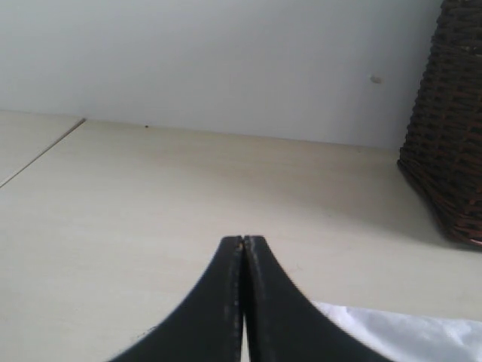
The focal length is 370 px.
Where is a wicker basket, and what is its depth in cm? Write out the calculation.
Position in the image: (440, 152)
Edges: (440, 16), (440, 225)
Apparent size = 225 − 16 = 209 px
Real size ≈ 28.4 cm
Depth = focal length × real size / apparent size = 370 × 28.4 / 209 = 50.3 cm
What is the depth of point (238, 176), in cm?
57.0
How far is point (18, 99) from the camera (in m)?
0.736
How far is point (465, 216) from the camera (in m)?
0.434
